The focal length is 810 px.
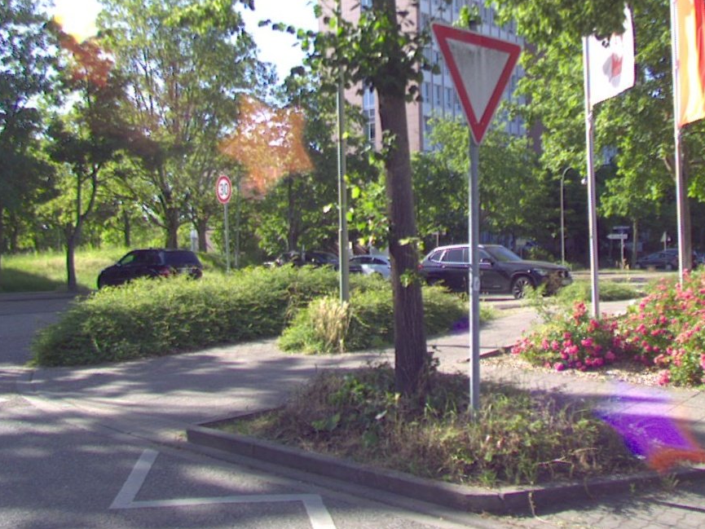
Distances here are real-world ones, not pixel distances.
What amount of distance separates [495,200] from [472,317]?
102ft

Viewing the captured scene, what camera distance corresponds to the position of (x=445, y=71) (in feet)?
18.9

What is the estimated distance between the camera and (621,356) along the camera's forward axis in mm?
8957

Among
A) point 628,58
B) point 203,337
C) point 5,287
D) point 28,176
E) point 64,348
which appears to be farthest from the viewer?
point 5,287

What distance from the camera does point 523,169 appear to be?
46.3 m

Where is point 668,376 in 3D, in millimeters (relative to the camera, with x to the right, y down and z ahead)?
(3173, 1095, 8206)

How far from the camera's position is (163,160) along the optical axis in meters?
30.7

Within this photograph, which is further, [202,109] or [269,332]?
[202,109]

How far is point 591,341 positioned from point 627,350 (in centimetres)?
55

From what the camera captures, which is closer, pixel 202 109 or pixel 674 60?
pixel 674 60

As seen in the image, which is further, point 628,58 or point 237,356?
point 237,356

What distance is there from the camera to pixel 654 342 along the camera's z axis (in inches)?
347

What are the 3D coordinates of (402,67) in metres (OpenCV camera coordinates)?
(0.36, -1.37, 5.79)

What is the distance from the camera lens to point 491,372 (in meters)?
8.67

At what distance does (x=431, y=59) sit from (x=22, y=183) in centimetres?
2885

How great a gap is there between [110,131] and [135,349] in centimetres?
1920

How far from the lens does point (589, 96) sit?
21.0 m

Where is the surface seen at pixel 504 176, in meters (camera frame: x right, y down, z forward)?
(7.87, -4.42, 41.85)

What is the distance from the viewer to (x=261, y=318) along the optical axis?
43.0 ft

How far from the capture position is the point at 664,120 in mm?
17842

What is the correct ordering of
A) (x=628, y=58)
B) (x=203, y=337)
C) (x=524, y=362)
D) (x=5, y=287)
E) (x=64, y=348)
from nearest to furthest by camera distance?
(x=628, y=58), (x=524, y=362), (x=64, y=348), (x=203, y=337), (x=5, y=287)

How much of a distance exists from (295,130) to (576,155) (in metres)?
19.8

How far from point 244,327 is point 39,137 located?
23893mm
